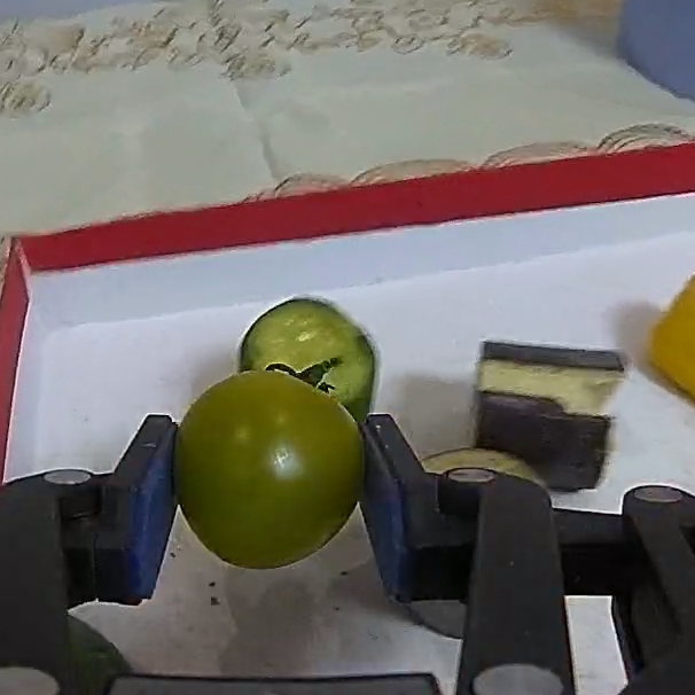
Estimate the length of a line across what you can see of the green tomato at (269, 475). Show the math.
Actual size ≈ 3.4 cm
Opposite edges: (269, 371), (269, 568)
Size in pixels = 568 - 371 = 197 px
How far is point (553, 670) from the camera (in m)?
0.061
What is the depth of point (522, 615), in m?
0.070
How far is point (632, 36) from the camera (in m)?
0.418
